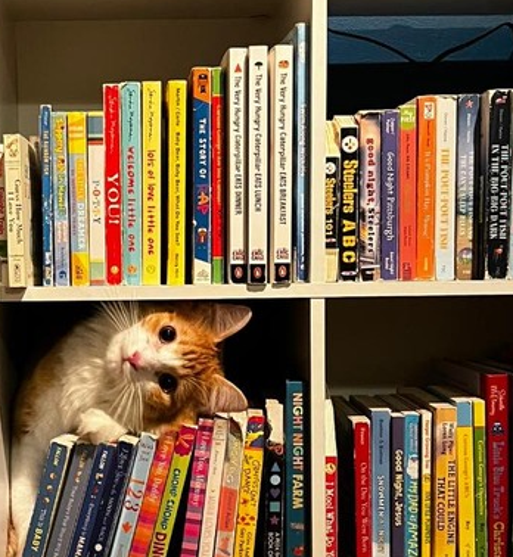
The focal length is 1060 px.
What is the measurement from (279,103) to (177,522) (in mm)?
528

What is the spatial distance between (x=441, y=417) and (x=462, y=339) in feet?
1.21

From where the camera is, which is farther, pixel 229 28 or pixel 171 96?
pixel 229 28

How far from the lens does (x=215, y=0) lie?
1.49 meters

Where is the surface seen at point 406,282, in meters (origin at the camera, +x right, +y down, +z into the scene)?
(0.18, 0.01, 1.29)

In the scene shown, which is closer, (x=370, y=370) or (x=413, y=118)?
(x=413, y=118)

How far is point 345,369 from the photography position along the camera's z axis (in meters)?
1.64

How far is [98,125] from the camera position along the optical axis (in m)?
1.26

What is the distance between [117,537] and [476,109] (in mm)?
672

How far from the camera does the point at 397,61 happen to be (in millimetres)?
1676

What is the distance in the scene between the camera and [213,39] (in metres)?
1.62

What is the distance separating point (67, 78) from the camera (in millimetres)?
1613

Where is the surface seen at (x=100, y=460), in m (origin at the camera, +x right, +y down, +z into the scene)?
(-0.19, 0.22, 1.26)

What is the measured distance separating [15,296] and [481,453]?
1.96 feet

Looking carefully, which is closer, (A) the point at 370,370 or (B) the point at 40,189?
(B) the point at 40,189

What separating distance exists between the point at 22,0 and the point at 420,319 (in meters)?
0.74

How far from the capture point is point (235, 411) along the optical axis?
1320mm

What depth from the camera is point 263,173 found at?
1.26m

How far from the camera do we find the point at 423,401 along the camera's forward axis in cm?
138

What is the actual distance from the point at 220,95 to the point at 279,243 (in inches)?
7.5

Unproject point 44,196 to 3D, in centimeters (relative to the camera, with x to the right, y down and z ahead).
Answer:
(-25, -10, 125)
